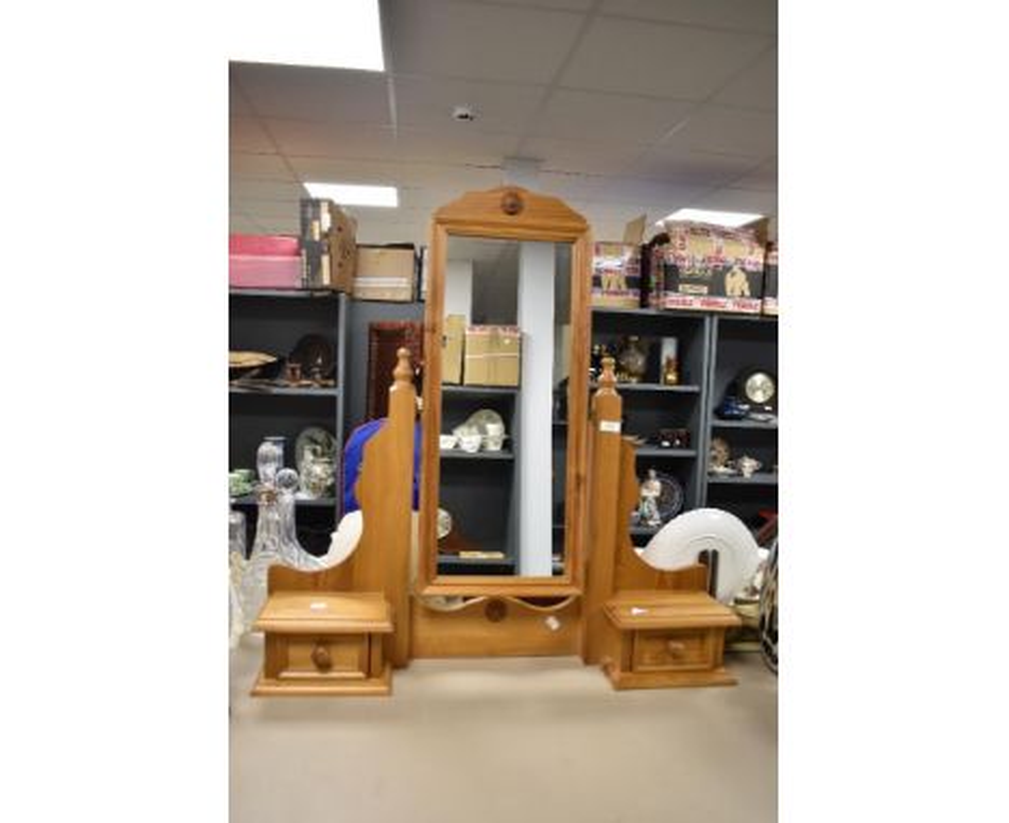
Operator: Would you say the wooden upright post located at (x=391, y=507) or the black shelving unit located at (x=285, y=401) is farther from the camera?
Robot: the black shelving unit
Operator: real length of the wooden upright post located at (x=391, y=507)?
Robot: 0.64 metres
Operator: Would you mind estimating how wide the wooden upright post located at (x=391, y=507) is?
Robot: 0.10 metres
